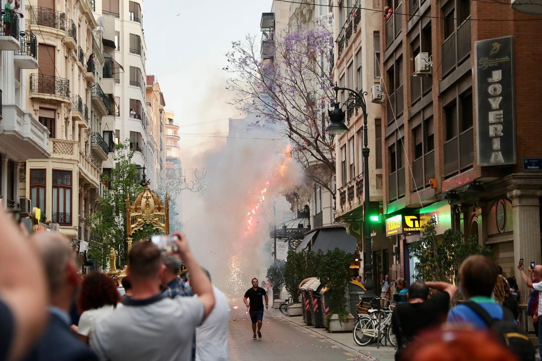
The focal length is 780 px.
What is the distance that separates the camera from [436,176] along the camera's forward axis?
23330mm

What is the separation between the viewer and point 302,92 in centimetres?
3581

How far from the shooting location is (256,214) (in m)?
71.2

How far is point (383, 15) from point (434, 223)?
518 inches

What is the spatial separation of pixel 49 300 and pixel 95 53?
49.6 m

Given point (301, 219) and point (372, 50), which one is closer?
point (372, 50)

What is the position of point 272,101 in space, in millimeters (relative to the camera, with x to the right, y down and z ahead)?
(83, -3987, 39438)

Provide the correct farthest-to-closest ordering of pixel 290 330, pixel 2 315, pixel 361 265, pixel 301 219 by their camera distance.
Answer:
pixel 301 219 > pixel 361 265 > pixel 290 330 > pixel 2 315

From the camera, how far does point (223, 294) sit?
7409 mm

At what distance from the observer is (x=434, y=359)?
1.90 metres

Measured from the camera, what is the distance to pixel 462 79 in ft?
69.1

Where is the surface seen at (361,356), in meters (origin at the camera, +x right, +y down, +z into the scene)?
(1.94, 3.79, 16.81)

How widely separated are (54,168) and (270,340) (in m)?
21.0

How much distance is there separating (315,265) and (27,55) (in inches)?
496

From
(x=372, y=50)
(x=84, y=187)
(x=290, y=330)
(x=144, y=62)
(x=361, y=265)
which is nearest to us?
(x=290, y=330)

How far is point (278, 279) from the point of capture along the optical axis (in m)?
46.2

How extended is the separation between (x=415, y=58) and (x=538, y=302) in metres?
12.5

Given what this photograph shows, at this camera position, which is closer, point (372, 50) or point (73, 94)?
point (372, 50)

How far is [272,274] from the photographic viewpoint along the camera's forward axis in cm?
4686

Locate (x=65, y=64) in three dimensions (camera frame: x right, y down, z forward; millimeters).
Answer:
(-10301, -5823, 38951)

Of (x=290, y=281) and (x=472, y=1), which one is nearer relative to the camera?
(x=472, y=1)

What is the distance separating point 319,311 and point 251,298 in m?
4.33

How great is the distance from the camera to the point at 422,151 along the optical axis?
25308mm
